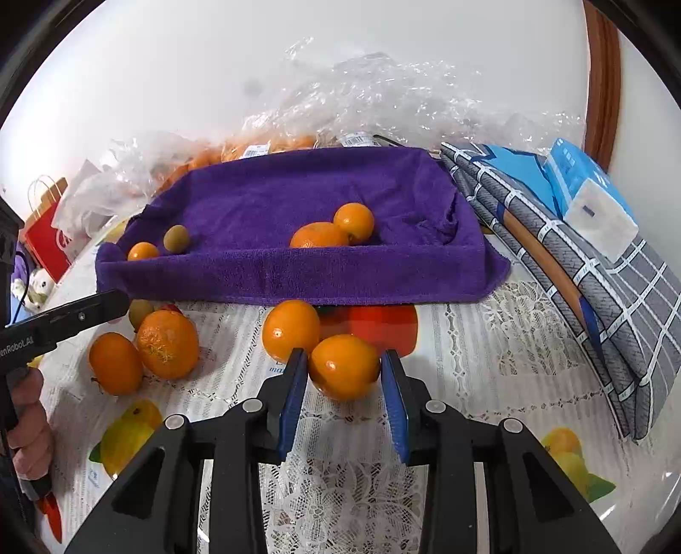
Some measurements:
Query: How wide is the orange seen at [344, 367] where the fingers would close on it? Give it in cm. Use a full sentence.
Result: The orange seen at [344, 367] is approximately 3.1cm in width.
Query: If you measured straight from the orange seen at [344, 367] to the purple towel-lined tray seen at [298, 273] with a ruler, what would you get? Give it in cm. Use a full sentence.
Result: The distance from the orange seen at [344, 367] to the purple towel-lined tray seen at [298, 273] is 6.8cm.
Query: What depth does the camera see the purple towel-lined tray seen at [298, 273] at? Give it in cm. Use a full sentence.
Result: Relative to the camera, the purple towel-lined tray seen at [298, 273] sits at a depth of 15.5cm.
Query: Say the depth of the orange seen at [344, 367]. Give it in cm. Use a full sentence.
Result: The estimated depth of the orange seen at [344, 367] from the camera is 11.0cm.
